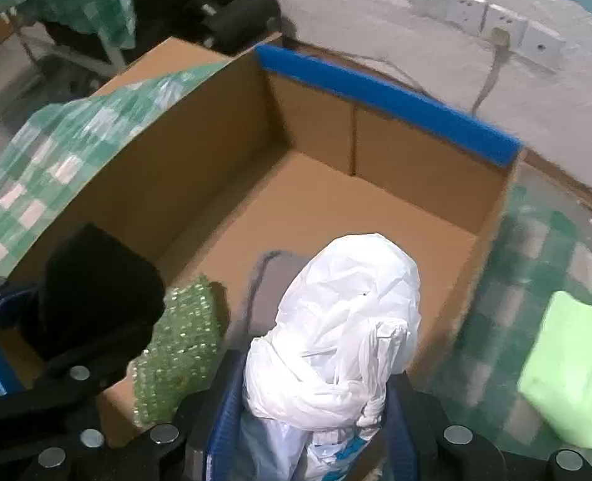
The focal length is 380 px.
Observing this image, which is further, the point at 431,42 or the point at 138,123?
the point at 431,42

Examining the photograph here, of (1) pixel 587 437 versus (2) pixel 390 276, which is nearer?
(2) pixel 390 276

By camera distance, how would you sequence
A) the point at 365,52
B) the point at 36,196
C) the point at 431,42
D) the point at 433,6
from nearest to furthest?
the point at 36,196 → the point at 433,6 → the point at 431,42 → the point at 365,52

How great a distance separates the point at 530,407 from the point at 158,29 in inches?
40.98

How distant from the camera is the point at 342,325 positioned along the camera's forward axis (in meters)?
0.095

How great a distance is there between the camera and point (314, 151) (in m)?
0.352

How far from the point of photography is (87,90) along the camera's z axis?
109.4 centimetres

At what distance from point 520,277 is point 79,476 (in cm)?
30.4

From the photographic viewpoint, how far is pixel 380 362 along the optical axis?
0.093m

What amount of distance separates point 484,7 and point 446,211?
0.591 m

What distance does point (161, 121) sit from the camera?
0.834ft

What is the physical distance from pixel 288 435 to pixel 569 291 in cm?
26.5

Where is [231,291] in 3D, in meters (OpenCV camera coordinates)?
(-0.050, 0.040, 0.297)

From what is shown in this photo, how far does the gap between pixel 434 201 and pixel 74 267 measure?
265 millimetres

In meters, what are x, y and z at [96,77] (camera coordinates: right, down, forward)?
(-0.688, -0.569, 1.118)

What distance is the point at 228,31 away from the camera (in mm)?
860

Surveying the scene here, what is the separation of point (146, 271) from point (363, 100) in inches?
7.79

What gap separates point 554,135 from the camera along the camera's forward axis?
2.253 ft

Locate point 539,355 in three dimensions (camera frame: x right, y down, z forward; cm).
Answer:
(17.0, 7.8, 22.2)

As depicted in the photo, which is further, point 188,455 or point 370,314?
point 370,314

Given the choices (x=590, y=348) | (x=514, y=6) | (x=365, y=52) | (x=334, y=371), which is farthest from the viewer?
(x=365, y=52)

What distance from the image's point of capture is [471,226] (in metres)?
0.292

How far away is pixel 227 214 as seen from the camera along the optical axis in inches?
13.23
